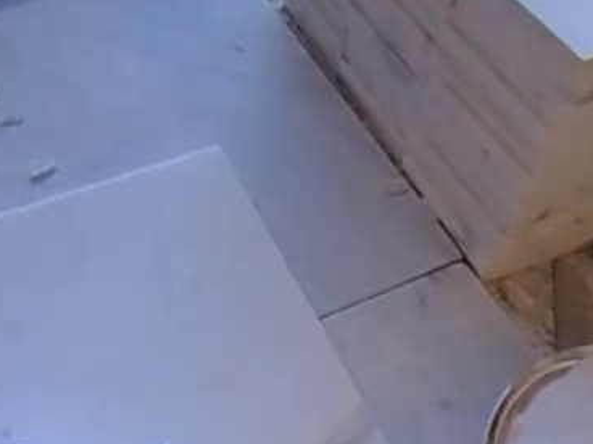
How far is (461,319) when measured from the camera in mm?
542

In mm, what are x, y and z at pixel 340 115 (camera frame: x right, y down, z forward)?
(31, -75, 648)

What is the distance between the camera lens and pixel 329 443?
47.8 cm

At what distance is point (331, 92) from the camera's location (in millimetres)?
658

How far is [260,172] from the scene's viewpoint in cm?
60.8

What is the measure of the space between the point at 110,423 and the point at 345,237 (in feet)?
0.60

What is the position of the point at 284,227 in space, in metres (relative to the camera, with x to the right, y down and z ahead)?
(-0.008, 0.004, 0.577)

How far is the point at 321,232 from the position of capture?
0.57 m

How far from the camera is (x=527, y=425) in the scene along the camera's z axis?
1.496ft

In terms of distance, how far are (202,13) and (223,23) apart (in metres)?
0.02

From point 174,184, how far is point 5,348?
0.479 feet

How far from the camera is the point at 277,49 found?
682 mm

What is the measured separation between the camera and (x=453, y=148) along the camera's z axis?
55.0 centimetres

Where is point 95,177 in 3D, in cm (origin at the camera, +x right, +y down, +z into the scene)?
(-12.9, -2.9, 59.7)

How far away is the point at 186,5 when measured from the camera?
0.72 metres

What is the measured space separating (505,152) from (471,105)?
36mm

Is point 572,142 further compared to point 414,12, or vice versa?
point 414,12

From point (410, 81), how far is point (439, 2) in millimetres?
79

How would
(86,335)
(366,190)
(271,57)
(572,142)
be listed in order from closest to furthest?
(572,142) → (86,335) → (366,190) → (271,57)

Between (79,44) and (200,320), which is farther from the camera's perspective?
(79,44)

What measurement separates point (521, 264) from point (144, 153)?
0.26m

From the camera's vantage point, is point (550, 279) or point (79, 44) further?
point (79, 44)

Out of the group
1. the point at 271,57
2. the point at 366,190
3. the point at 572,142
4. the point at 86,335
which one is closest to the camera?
the point at 572,142
